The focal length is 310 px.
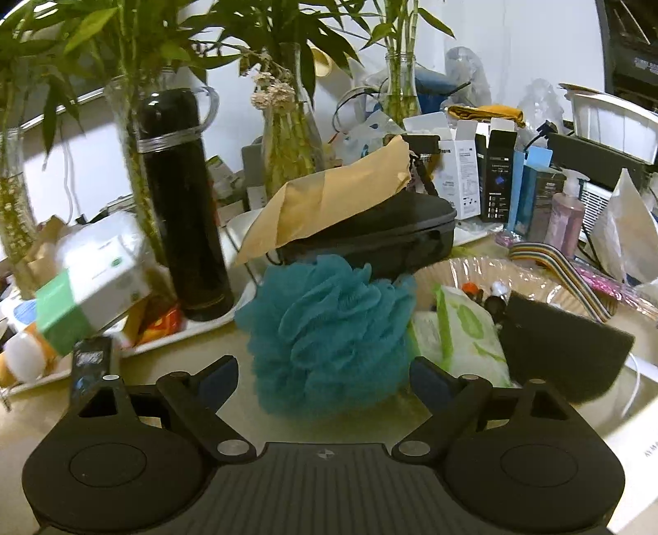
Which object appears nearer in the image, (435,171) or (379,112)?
(435,171)

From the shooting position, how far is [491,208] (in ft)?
1.421

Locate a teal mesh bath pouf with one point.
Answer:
(329, 333)

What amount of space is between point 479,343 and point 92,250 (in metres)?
0.404

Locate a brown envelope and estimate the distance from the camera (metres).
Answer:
(329, 198), 0.286 metres

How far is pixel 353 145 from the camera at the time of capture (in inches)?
19.76

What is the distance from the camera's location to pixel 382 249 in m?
0.291

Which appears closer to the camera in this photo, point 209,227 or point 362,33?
point 209,227

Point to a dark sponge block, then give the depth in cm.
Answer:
(564,350), 16.8 cm

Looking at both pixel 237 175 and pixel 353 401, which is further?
pixel 237 175

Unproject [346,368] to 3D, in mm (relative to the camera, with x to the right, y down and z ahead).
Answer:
(12, 47, 170)

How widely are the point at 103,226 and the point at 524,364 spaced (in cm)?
51.9

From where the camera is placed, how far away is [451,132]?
1.270 feet

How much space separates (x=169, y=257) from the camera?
0.277 m

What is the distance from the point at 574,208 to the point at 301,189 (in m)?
0.361

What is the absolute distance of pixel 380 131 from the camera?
0.475 meters

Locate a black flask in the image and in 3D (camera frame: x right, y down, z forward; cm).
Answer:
(181, 206), at (-12.8, -7.0, 24.8)

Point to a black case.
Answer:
(370, 239)

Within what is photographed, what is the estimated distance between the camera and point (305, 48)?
372 millimetres

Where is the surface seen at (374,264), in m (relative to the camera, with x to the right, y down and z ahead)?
(0.048, -0.020, 0.297)

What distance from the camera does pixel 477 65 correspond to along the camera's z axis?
855 mm

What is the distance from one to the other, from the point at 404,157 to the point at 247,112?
29.42 inches
